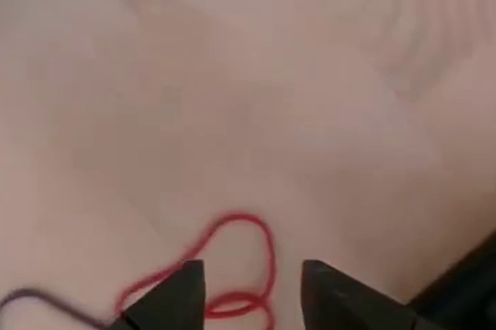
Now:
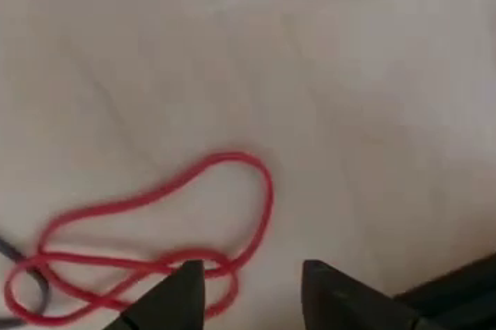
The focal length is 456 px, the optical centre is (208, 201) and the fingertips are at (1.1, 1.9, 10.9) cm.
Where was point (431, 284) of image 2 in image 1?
[430, 288]
